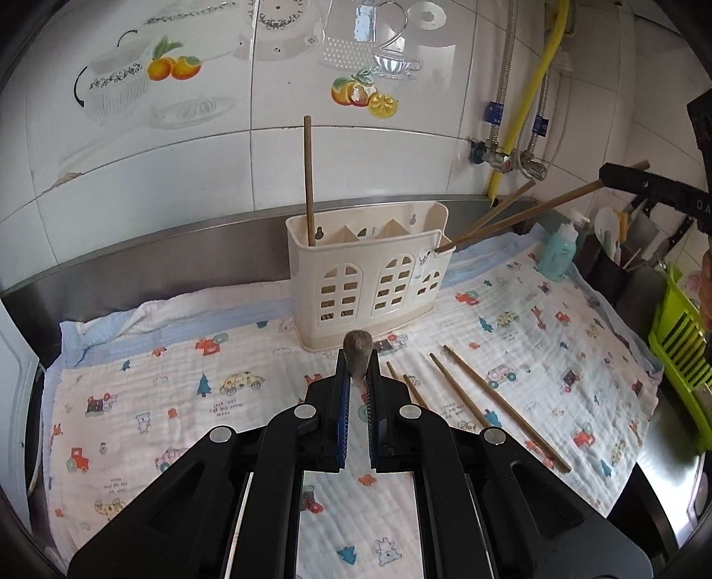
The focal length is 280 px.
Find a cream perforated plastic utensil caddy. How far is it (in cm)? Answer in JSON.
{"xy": [369, 284], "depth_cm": 27.5}
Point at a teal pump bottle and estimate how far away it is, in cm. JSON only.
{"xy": [559, 253], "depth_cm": 46.0}
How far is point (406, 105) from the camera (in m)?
0.327
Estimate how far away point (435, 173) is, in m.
0.426
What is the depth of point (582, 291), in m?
0.461
